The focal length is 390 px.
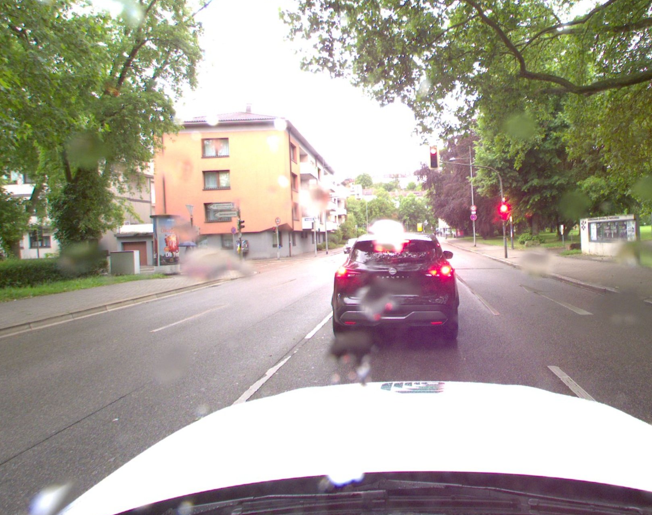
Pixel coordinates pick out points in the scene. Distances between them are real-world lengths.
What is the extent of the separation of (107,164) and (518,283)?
60.1 feet

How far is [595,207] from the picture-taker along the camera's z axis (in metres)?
28.5

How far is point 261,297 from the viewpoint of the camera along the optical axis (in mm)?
11573

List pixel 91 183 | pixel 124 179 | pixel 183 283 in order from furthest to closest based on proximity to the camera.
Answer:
pixel 91 183
pixel 124 179
pixel 183 283

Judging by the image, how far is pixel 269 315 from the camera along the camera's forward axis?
8314 mm

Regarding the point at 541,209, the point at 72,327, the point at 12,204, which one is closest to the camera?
the point at 72,327

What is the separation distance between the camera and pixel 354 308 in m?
5.31

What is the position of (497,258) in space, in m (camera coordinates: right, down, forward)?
(10.06, 0.11, 21.43)

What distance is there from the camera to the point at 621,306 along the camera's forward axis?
23.0 ft

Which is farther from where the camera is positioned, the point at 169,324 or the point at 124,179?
the point at 124,179

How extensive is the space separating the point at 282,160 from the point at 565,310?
3072 cm

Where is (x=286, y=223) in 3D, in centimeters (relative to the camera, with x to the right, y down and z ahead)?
(-315, -296, 3527)

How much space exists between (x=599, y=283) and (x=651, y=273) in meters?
2.05

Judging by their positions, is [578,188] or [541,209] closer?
[578,188]

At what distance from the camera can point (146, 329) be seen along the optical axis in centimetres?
836

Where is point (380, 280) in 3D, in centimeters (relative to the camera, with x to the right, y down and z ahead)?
(75, 31, 522)

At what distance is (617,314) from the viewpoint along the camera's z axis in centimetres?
638

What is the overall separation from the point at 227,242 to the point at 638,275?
32.2 meters

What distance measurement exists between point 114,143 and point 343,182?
5891 centimetres

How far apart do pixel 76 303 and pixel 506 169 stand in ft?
93.4

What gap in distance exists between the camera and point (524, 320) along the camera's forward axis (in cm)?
639

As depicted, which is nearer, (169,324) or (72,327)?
(169,324)

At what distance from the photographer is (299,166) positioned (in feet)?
132
